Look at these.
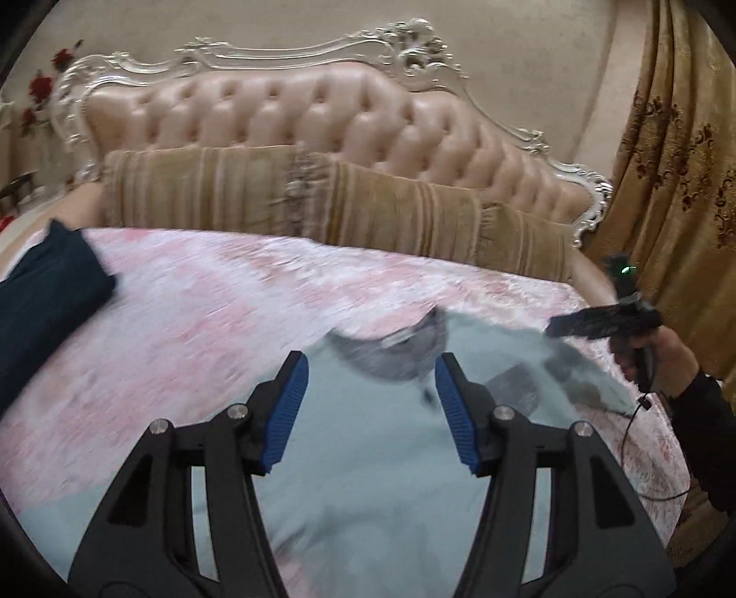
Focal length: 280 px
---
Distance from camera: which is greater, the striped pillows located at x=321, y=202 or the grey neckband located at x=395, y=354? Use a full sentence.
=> Between the striped pillows located at x=321, y=202 and the grey neckband located at x=395, y=354, the object deeper in the scene is the striped pillows.
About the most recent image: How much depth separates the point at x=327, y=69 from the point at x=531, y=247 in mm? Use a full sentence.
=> Behind the point at x=327, y=69, at a greater camera distance, sits the point at x=531, y=247, by 221 millimeters.
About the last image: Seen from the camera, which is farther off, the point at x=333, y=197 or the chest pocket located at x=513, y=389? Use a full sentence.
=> When the point at x=333, y=197 and the chest pocket located at x=513, y=389 are compared by camera distance, the farther is the point at x=333, y=197.
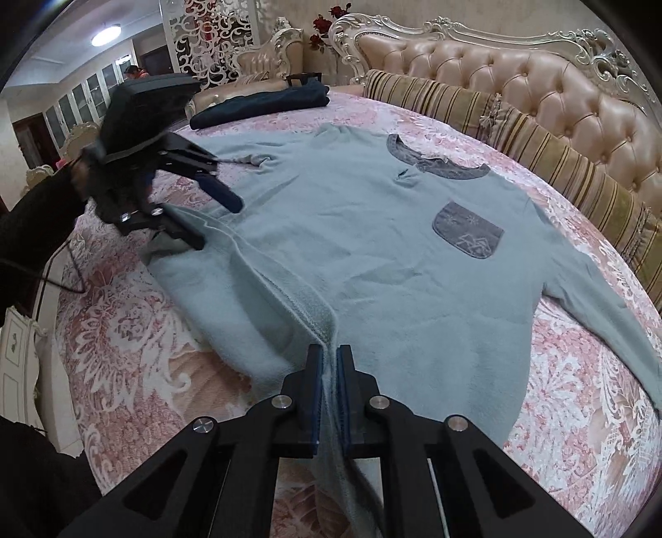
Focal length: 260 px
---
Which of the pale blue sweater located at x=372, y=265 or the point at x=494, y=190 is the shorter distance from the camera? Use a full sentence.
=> Between the point at x=494, y=190 and the pale blue sweater located at x=372, y=265, the nearer to the camera turns out to be the pale blue sweater located at x=372, y=265.
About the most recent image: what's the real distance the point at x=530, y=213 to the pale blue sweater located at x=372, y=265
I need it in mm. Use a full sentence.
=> As the crow flies, the point at x=530, y=213 to the pale blue sweater located at x=372, y=265 is 234 millimeters.
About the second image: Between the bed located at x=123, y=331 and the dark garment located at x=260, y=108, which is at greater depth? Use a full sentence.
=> Out of the bed located at x=123, y=331 and the dark garment located at x=260, y=108, the one further from the camera is the dark garment.
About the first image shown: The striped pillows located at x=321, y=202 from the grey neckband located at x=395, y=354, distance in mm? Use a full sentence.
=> A string stretched from the striped pillows located at x=321, y=202 to the grey neckband located at x=395, y=354 would measure 437 millimeters.
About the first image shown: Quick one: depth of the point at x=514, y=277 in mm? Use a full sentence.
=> The z-distance from the camera to the point at x=514, y=277 is 558 millimeters.
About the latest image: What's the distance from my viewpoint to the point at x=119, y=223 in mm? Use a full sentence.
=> The distance between the lens and the point at x=119, y=223 is 135 millimeters.
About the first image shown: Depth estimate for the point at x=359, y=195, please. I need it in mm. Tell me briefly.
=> The depth of the point at x=359, y=195 is 634 millimeters.
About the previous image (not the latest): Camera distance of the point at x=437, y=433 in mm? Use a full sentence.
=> In camera coordinates, the point at x=437, y=433 has a depth of 231 millimeters.
